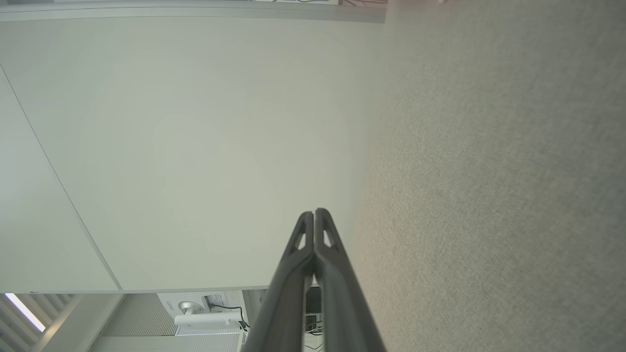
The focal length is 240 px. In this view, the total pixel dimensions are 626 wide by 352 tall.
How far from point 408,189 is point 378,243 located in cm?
10.7

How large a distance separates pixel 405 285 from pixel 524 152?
0.170 meters

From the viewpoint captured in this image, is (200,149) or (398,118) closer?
(398,118)

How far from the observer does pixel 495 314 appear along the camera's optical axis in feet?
0.473

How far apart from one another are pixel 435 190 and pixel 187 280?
100.5 cm

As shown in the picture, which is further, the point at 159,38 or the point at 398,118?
the point at 159,38

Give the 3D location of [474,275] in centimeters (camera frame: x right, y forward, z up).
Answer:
(10.9, 16.0, -5.4)

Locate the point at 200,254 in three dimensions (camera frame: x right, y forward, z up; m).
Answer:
(-0.413, 0.891, -0.215)

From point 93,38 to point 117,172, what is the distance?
0.363m

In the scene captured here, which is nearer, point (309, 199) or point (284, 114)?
point (284, 114)

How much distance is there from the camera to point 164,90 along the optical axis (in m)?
0.645

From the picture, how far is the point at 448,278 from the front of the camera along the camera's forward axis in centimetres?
18.5

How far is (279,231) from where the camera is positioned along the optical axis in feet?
2.851

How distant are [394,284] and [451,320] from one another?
0.094 meters

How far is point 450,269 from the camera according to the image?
0.599 feet

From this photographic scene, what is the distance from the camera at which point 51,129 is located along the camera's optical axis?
667 millimetres

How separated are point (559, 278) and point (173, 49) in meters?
0.797

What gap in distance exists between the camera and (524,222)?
0.128 meters

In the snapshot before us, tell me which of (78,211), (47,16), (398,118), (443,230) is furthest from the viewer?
(78,211)

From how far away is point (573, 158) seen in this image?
10.5cm

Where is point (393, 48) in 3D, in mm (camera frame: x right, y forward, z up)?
(104, 305, 188)

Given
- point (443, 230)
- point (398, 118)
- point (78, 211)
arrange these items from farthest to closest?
point (78, 211) → point (398, 118) → point (443, 230)

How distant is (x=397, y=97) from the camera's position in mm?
286
